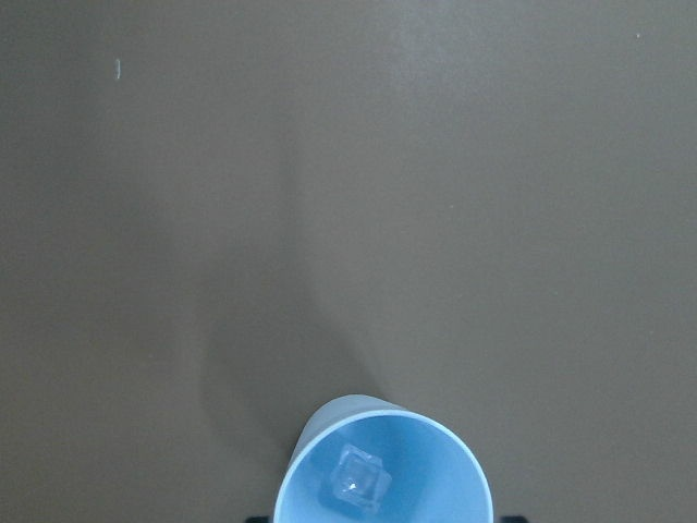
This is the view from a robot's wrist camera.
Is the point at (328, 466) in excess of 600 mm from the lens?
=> No
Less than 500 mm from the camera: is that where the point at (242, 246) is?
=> Yes
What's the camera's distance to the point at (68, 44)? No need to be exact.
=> 248 mm
